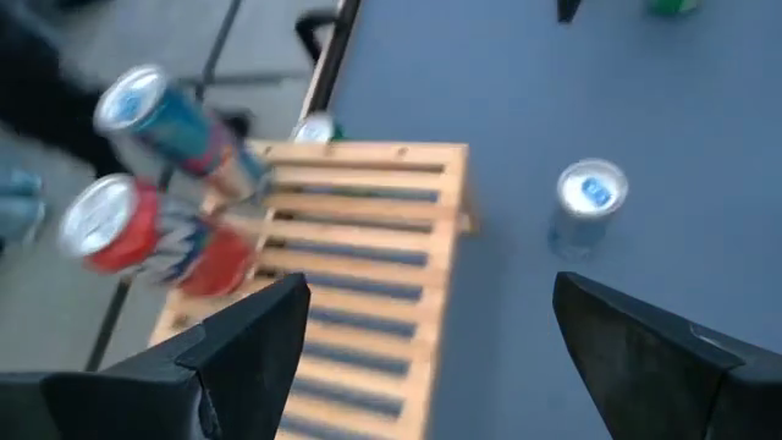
Prompt: Zoomed in at the bottom of this image and scrolling up, which of the blue can at x=177, y=122 or the red can at x=135, y=238 comes into view first?
Response: The red can.

Prompt: Judging by the camera image, is 'the gripper is not to the right of the blue can at x=177, y=122' false or true?
Response: False.

